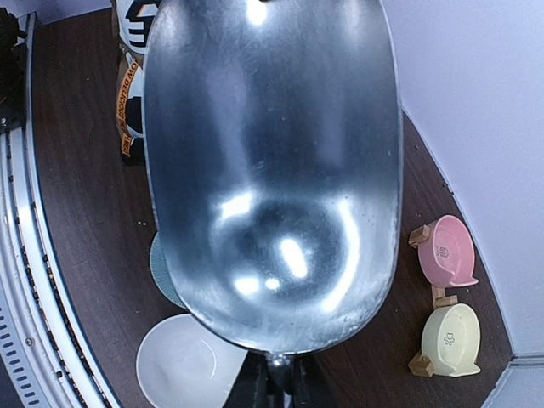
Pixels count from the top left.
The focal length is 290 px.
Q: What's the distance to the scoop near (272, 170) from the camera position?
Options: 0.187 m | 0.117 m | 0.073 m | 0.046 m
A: 0.117 m
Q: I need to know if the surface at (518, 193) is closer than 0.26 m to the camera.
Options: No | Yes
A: No
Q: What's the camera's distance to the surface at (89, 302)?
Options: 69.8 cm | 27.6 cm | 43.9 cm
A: 27.6 cm
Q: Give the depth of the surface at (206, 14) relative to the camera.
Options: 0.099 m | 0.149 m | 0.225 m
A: 0.099 m
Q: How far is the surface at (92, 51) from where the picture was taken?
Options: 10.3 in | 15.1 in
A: 15.1 in
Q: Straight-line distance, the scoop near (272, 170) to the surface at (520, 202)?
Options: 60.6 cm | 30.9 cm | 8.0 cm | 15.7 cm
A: 60.6 cm
